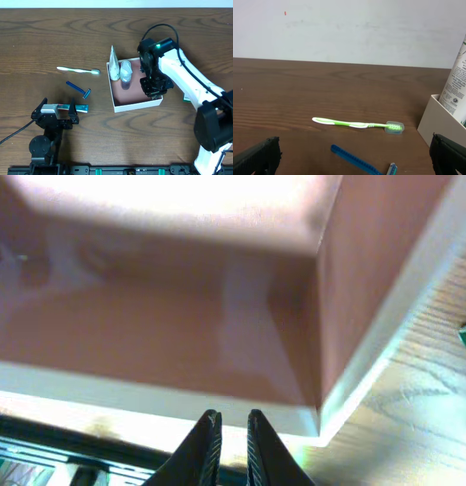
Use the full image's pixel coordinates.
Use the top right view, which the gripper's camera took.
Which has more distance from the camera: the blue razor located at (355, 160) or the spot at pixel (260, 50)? spot at pixel (260, 50)
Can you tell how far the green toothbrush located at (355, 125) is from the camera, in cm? 33.0
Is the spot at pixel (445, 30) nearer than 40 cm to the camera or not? Nope
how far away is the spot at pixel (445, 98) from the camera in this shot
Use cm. 26.4
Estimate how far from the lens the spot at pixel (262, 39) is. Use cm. 56.6
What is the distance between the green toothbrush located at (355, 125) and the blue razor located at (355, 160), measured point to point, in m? 0.080
